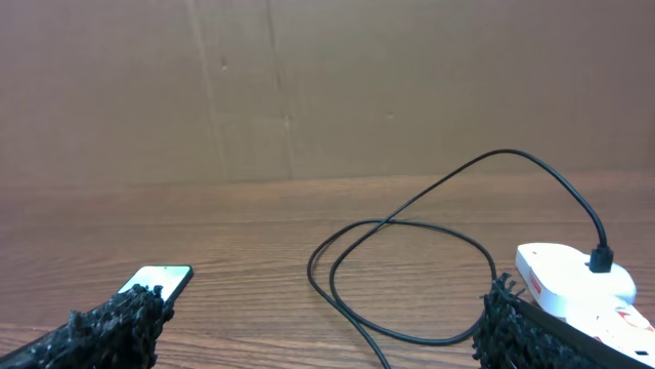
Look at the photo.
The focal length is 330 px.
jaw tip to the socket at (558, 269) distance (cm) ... 28
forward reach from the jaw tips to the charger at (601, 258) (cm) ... 15
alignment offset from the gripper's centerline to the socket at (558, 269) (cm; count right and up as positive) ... (20, -11)
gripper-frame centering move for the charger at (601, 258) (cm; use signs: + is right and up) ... (22, -10)
